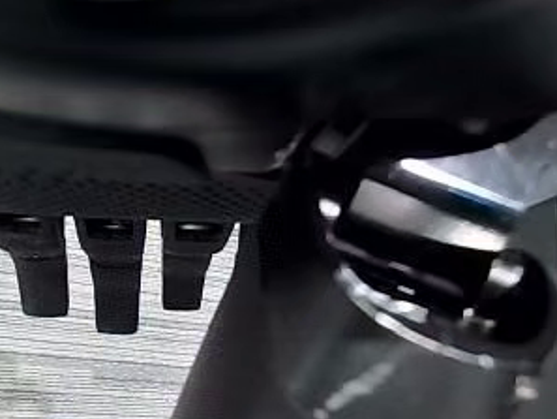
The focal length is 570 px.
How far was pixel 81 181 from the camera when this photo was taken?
2.89 inches

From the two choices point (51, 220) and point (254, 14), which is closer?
point (254, 14)

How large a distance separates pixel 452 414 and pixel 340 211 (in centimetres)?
2.7

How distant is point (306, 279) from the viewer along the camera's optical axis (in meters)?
0.068

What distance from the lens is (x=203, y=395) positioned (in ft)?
0.258

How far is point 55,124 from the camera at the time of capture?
0.193 ft

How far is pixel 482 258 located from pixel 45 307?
148 mm

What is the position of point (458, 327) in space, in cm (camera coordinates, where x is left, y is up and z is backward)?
(-2.0, -1.4, -6.7)

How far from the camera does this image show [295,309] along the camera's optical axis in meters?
0.068

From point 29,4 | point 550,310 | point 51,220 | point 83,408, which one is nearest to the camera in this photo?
point 29,4

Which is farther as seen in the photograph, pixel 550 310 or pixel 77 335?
pixel 77 335

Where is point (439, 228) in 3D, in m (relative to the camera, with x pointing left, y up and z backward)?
(-0.019, -0.003, -0.075)

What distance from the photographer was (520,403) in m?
0.068

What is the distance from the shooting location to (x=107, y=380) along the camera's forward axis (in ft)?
1.911

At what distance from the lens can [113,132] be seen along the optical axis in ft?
0.199

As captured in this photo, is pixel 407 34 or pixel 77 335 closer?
pixel 407 34

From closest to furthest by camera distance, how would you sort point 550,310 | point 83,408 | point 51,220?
point 550,310 < point 51,220 < point 83,408

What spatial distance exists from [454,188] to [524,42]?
0.020 metres

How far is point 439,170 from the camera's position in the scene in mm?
74

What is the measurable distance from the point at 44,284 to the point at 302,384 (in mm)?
127

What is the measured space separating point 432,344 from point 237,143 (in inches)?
1.20

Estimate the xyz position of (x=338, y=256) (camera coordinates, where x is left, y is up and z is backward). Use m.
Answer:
(-0.007, -0.006, -0.069)
